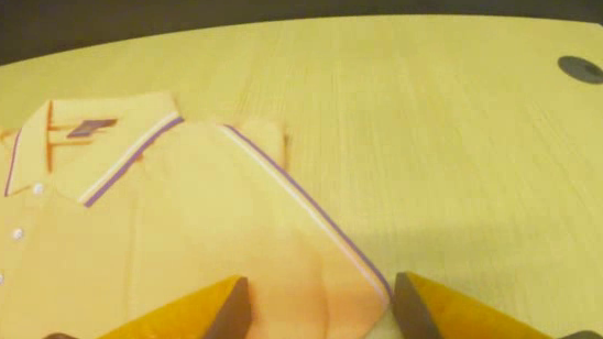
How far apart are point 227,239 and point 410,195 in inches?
3.99

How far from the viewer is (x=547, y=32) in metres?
0.314

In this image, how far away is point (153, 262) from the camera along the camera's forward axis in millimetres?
163

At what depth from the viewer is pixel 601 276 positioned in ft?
0.416

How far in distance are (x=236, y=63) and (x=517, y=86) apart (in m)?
0.256

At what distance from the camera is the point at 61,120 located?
10.49 inches

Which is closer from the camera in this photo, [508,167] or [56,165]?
[508,167]

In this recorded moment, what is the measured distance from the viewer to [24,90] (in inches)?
13.65

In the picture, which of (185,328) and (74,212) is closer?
(185,328)

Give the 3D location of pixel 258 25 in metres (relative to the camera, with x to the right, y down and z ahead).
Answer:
(-0.053, -0.187, 0.376)

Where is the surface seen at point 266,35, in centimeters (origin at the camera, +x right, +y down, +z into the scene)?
(-3.9, -16.1, 35.3)

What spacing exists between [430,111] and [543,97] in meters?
0.105

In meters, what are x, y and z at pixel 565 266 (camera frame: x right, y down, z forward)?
(0.132, 0.062, 0.138)

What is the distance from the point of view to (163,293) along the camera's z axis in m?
0.154

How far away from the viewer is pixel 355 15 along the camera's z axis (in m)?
0.367

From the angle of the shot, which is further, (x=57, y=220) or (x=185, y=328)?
(x=57, y=220)

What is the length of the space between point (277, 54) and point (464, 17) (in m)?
0.231

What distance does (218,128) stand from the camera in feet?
0.763

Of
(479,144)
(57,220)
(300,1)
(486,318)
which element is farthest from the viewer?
(300,1)

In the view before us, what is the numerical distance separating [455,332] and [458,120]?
17.4cm

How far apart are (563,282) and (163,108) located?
29.3cm

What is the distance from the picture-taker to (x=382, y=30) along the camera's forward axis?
33.7cm

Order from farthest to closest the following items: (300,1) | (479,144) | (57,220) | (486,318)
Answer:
1. (300,1)
2. (479,144)
3. (57,220)
4. (486,318)
